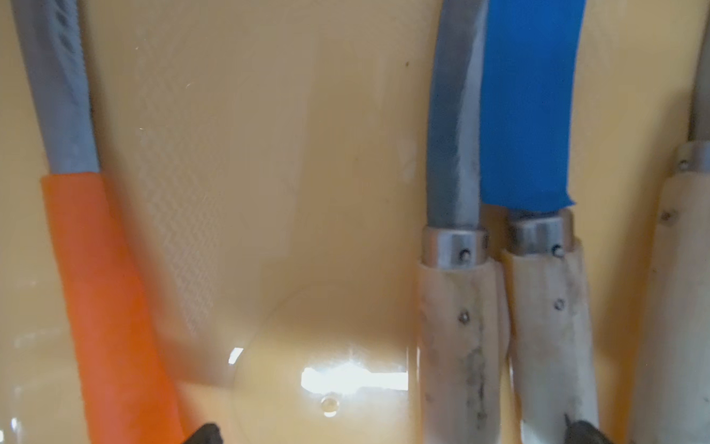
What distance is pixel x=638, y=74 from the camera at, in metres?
I'd say 0.097 m.
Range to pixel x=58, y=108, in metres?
About 0.091 m from the camera.
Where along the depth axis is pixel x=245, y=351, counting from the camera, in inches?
About 4.3 in.
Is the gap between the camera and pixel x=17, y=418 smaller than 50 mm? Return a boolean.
false
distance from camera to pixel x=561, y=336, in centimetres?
I'd estimate 9.4 cm.
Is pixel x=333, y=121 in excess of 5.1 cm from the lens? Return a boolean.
true
